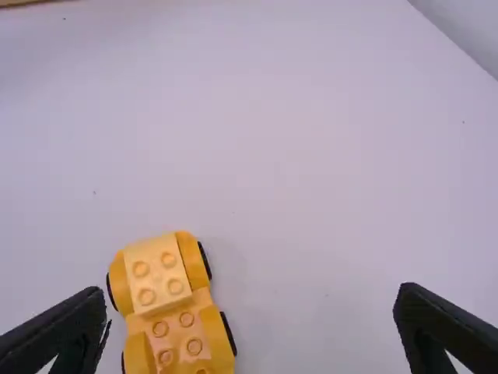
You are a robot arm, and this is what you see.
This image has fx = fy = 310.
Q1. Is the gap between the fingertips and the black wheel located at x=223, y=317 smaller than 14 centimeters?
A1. yes

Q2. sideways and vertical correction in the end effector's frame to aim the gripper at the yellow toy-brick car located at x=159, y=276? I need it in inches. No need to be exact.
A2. Go 2 inches to the left and 2 inches down.

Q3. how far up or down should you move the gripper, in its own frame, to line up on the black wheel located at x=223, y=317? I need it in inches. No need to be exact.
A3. For the arm to point straight at the black wheel located at x=223, y=317, its up/down shift in the gripper's frame is 3 inches down.

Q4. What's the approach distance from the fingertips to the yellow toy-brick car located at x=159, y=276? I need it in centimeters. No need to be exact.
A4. 6 centimeters from the fingertips.

